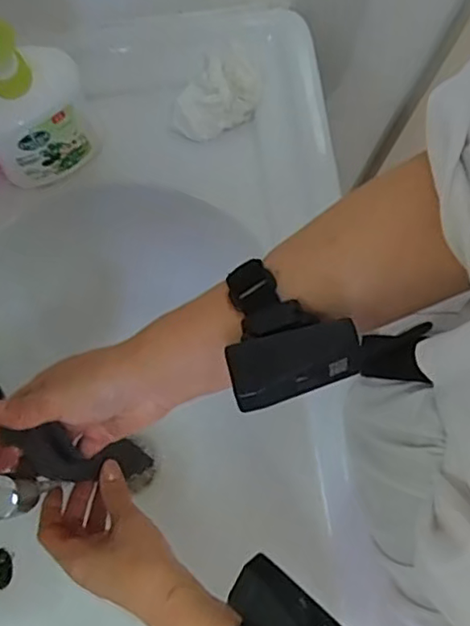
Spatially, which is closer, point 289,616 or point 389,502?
point 289,616

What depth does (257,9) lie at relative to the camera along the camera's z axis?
1.799ft

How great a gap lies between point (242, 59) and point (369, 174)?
354 millimetres

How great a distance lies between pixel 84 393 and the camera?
1.127 ft

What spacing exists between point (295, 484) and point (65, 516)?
0.803 feet

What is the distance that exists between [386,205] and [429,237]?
27 millimetres

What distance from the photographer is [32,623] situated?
49.0cm

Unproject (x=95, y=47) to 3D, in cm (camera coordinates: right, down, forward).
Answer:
(-12.8, -24.3, 53.7)

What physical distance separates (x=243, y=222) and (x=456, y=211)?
285mm

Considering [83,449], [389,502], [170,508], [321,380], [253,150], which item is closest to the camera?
[321,380]

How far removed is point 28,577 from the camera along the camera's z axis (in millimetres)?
504

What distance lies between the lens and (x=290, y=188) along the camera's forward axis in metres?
0.550

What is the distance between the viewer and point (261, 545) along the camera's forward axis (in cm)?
58.5

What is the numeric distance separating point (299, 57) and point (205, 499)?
44.0cm

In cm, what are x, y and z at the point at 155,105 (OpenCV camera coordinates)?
(-7.6, -19.7, 55.8)

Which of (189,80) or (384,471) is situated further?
(189,80)

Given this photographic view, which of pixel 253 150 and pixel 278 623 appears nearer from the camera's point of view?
pixel 278 623

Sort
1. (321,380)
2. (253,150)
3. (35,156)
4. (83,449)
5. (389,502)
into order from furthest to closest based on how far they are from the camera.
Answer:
1. (253,150)
2. (35,156)
3. (83,449)
4. (389,502)
5. (321,380)

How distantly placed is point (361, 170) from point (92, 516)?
60.4 centimetres

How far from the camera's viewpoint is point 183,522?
1.959 ft

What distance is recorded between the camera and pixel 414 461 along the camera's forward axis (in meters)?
0.345

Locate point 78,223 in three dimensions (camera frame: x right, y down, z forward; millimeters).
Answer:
(-154, -88, 570)

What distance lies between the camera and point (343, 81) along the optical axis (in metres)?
0.716
